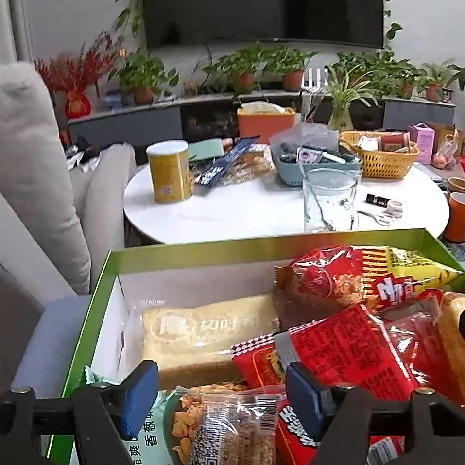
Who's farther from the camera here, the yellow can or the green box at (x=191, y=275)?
My answer is the yellow can.

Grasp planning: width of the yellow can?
I'd put it at 0.078 m.

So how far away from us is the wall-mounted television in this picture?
1.713 m, roughly.

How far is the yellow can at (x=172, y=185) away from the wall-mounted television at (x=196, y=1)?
approx 1.802 m

